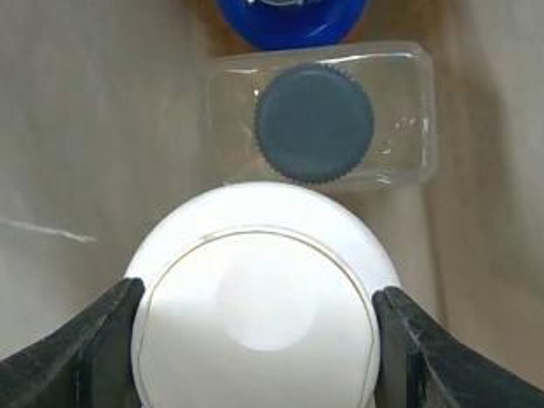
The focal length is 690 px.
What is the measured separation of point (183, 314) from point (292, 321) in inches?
0.79

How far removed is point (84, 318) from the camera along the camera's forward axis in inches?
4.57

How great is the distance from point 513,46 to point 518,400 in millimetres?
191

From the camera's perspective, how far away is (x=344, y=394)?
12.7 centimetres

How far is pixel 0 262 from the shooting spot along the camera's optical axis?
6.24 inches

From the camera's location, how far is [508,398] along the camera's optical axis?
82mm

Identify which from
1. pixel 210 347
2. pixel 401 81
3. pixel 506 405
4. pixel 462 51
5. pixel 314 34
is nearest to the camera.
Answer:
pixel 506 405

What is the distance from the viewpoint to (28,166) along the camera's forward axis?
18.7 centimetres

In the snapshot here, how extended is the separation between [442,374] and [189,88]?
9.16 inches

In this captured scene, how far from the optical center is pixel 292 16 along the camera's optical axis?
232 mm

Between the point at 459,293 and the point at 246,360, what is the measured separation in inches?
9.17

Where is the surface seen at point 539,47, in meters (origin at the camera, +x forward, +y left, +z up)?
(0.225, -0.089, 0.052)

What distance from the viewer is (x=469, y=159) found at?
30.0cm

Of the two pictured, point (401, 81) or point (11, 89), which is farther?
point (401, 81)

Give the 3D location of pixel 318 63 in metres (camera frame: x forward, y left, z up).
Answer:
(0.201, -0.014, 0.041)

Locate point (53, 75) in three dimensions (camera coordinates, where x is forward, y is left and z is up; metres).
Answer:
(0.212, 0.067, 0.039)

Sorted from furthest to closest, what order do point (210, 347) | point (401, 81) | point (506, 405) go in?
1. point (401, 81)
2. point (210, 347)
3. point (506, 405)

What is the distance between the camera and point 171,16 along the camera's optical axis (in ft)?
0.969

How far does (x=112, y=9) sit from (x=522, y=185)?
164 mm

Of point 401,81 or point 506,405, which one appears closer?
point 506,405

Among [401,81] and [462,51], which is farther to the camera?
[462,51]

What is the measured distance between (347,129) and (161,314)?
0.094 m

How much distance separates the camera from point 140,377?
0.127 metres
